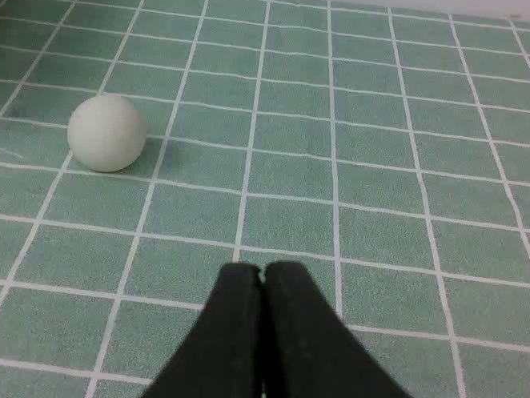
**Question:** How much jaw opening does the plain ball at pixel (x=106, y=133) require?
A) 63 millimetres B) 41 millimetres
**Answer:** B

